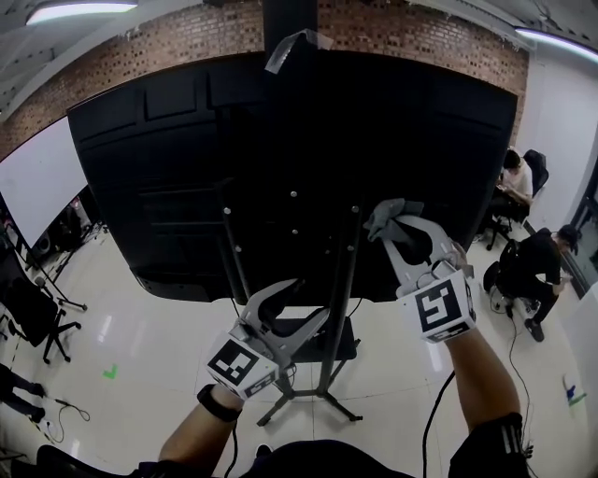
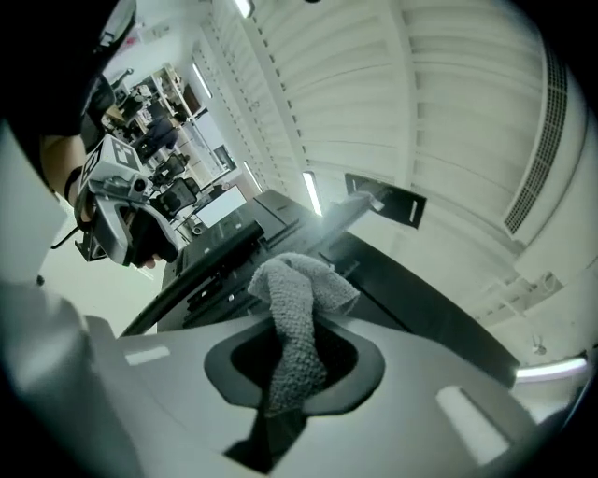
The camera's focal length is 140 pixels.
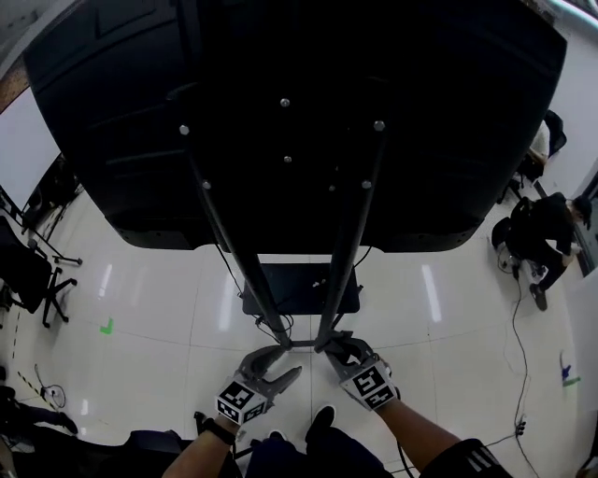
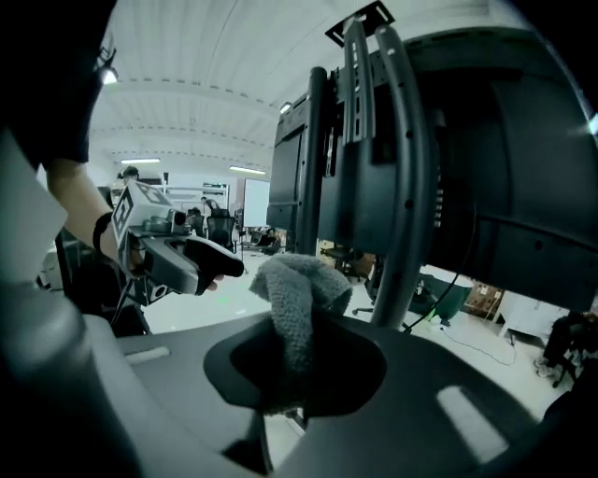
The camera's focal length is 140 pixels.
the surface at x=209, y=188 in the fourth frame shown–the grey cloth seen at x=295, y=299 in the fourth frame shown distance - 5.33 meters
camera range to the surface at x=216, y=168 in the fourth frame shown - 4.00 meters
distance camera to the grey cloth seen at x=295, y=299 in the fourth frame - 0.09 meters
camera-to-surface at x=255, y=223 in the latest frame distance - 2.61 meters
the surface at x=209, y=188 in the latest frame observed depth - 4.09 meters
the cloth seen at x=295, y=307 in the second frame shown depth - 0.08 meters
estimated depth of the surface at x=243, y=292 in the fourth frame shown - 1.91 meters
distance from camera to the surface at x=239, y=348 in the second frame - 0.05 meters
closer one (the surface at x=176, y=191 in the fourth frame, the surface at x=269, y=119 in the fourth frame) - the surface at x=269, y=119 in the fourth frame
